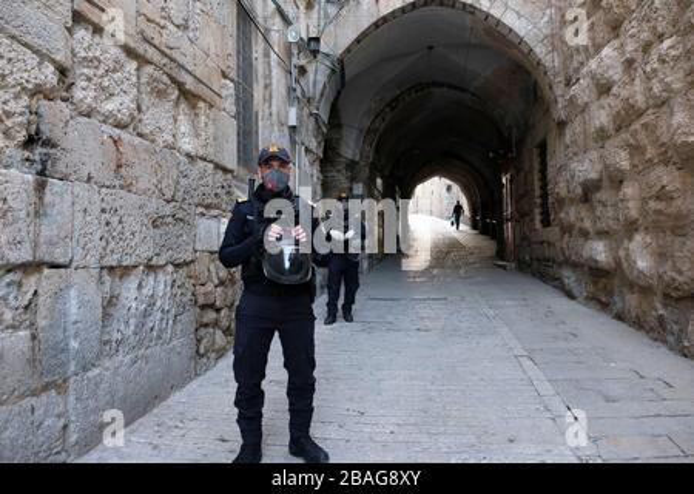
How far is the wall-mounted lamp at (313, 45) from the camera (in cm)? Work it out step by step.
Edge pixels: (314, 36), (314, 57)
Real size ≈ 29.3 cm
Size in pixels = 57 - 36 = 21 px
Focal length ≈ 560 px
Depth = focal length * real size / size in pixels = 560 * 29.3 / 21 = 781.3 cm
